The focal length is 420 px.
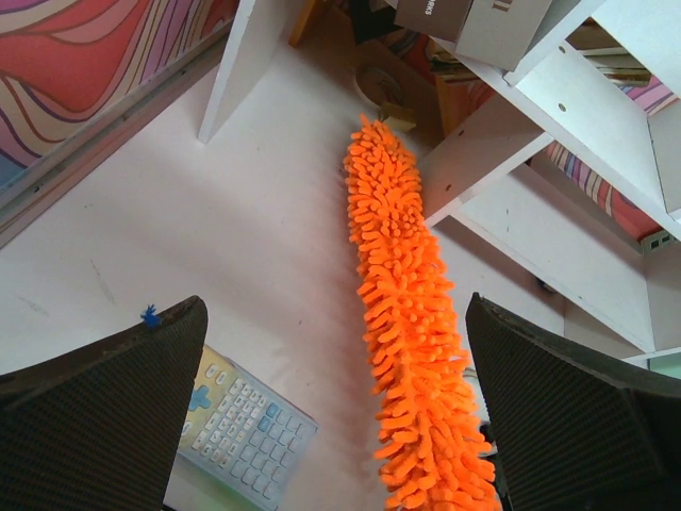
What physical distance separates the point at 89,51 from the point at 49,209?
0.499 feet

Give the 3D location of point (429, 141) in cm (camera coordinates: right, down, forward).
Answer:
(13.8, -17.8, 65.1)

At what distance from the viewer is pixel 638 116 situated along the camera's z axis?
0.409 metres

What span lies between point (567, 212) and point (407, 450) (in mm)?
375

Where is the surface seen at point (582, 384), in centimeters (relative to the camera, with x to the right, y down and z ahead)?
(4.5, 2.4, 7.6)

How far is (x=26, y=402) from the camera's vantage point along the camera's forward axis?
2.57 inches

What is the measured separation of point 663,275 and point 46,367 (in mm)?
652

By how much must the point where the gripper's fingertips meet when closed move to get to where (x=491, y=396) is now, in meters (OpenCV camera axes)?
(0.046, 0.024, -0.026)

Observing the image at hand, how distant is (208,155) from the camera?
0.450 metres

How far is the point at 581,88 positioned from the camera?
367mm

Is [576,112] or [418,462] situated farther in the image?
[576,112]

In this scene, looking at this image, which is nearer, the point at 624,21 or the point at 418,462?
the point at 418,462

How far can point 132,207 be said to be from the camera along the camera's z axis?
0.389 metres

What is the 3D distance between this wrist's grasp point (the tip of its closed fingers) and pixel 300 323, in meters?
0.280

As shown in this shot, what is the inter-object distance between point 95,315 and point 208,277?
0.098 metres

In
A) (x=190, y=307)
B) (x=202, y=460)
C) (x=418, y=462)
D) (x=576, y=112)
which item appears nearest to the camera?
(x=190, y=307)

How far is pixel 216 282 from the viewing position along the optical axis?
0.397m

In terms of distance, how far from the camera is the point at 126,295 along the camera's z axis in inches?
13.98

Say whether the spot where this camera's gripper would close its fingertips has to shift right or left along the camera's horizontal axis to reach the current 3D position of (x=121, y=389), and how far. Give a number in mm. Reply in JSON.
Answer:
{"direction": "left", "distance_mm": 47}

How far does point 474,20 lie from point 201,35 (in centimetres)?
44.1

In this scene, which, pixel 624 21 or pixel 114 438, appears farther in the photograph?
pixel 624 21

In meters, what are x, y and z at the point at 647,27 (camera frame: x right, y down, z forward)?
(0.267, -0.198, 0.360)

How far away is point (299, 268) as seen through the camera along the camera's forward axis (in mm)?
447

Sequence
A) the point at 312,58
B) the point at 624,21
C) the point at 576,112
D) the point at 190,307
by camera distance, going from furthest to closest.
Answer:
the point at 312,58 > the point at 624,21 > the point at 576,112 > the point at 190,307

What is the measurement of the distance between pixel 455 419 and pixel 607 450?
265 mm

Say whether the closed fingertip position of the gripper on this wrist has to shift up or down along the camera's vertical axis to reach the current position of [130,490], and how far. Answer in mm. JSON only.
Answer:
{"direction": "down", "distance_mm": 37}

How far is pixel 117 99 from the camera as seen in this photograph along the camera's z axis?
477 mm
